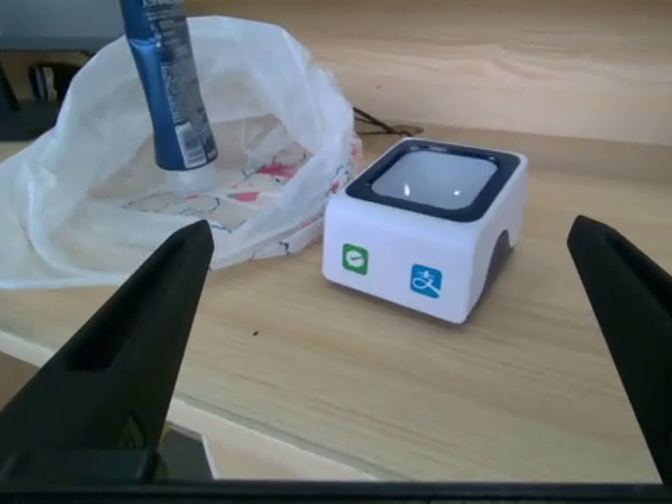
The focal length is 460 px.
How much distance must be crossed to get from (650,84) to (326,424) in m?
0.525

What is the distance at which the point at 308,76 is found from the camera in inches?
18.30

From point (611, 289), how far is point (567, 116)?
21.01 inches

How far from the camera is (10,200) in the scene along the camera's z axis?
0.351m

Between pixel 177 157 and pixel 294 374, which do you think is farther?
pixel 177 157

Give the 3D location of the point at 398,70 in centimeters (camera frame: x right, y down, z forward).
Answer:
(8.3, -24.0, 60.9)

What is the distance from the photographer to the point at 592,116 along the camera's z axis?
538 millimetres

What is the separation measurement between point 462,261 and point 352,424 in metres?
0.103

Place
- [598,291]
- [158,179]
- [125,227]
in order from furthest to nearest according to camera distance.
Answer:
[158,179] → [125,227] → [598,291]

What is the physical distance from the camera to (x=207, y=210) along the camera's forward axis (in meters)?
0.418

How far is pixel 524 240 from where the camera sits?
0.354 metres

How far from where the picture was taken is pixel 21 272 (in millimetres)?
298

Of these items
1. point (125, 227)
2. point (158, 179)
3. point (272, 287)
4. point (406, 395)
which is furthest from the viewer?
point (158, 179)

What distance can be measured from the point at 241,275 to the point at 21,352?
0.136m

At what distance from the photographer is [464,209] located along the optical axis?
0.880ft

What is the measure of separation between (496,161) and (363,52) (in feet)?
1.224

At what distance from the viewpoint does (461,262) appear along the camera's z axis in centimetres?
25.1

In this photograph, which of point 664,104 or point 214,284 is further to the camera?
point 664,104

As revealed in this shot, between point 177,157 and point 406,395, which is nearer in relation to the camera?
point 406,395

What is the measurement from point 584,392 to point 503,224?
0.361 ft

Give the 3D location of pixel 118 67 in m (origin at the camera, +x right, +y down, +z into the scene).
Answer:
(-0.213, -0.181, 0.465)

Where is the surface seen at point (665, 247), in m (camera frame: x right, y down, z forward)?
(0.253, -0.004, 0.340)

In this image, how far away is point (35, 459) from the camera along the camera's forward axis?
0.062 meters
